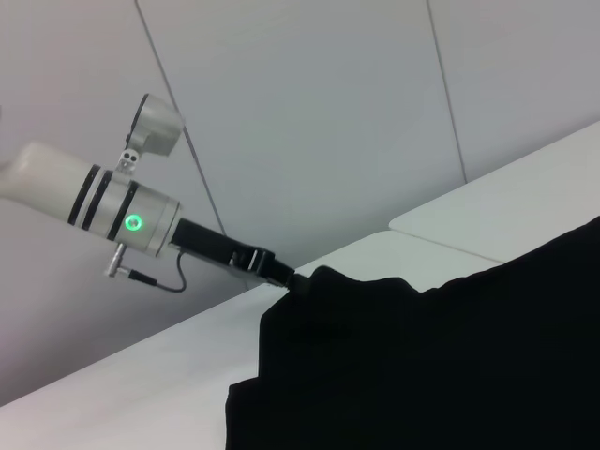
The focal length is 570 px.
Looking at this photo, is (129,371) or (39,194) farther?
(129,371)

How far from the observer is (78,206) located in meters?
0.446

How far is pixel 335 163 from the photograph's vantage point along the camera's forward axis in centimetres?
85.8

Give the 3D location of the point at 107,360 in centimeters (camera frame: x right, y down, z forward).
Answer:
(-24.4, 16.4, 70.4)

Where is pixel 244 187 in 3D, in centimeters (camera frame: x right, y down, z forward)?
(-8.9, -5.8, 82.1)

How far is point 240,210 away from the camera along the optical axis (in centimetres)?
82.6

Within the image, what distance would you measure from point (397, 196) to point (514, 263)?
0.329 meters

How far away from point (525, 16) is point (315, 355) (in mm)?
673

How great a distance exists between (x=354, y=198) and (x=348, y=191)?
16mm

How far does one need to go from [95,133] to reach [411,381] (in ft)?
1.682

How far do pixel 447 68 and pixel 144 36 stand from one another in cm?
45.0

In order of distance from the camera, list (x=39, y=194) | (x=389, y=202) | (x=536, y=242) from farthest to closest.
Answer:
(x=389, y=202), (x=536, y=242), (x=39, y=194)

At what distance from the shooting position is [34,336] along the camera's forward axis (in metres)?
0.760

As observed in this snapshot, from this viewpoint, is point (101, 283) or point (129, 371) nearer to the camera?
point (129, 371)

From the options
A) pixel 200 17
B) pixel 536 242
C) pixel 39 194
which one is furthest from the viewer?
pixel 200 17

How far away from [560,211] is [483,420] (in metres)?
0.386

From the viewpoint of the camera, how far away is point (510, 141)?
0.954 m

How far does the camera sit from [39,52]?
0.693 metres

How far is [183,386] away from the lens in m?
0.580

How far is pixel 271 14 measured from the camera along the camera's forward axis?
30.49 inches

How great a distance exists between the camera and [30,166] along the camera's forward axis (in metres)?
0.434

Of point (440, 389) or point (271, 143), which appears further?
point (271, 143)

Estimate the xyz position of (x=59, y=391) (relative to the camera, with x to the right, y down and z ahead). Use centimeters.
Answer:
(-28.4, 19.0, 66.3)
